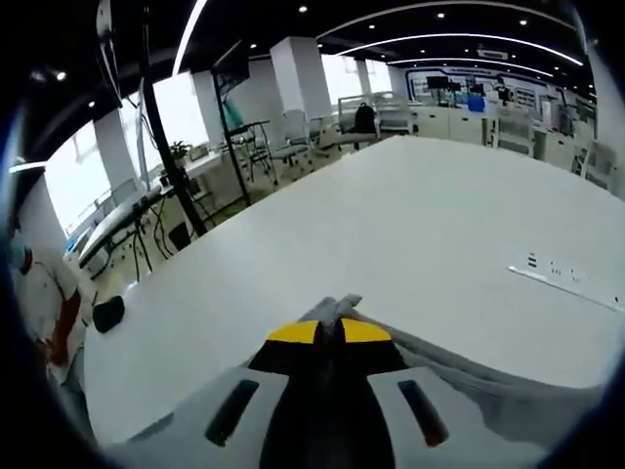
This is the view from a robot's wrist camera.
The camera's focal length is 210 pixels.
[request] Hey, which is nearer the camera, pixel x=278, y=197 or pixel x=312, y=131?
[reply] Pixel x=278, y=197
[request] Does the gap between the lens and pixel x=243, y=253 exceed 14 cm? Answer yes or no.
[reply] Yes
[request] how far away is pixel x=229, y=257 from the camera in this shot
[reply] 28 cm
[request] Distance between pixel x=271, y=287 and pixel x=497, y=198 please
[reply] 38 cm
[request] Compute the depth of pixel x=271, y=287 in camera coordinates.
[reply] 22 cm
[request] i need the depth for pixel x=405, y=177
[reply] 39 cm
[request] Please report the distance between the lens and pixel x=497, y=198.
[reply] 26 cm
